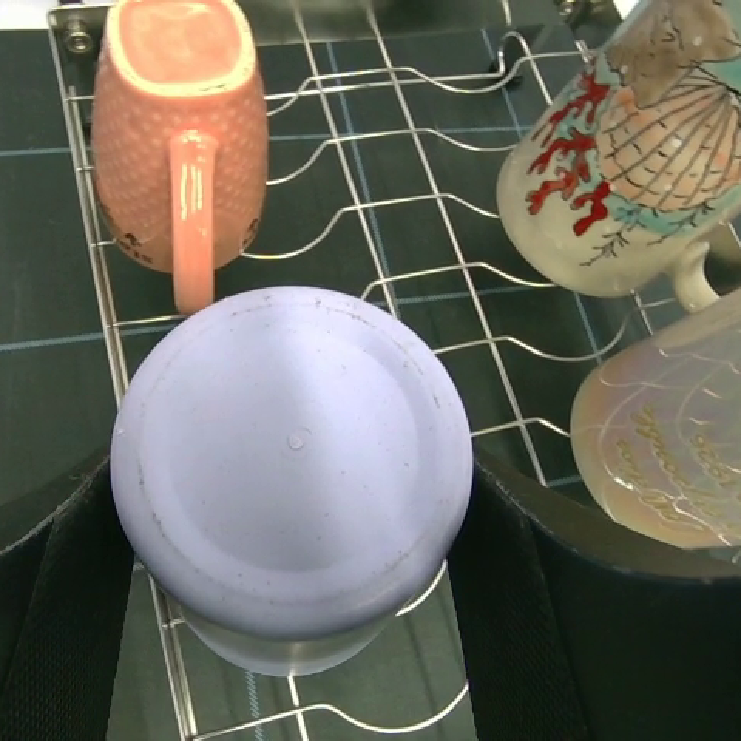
The side-to-side move that centers the gripper on the rack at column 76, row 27 is nine centimetres left.
The gripper's remaining advance to be level with the pinkish-beige mug at column 178, row 116 is nine centimetres.
Relative to the gripper, the pinkish-beige mug at column 178, row 116 is on the left.
The distance from the camera to the rack is twenty-six centimetres.
With the gripper as reference, the shell-print mug at column 669, row 135 sits to the right.
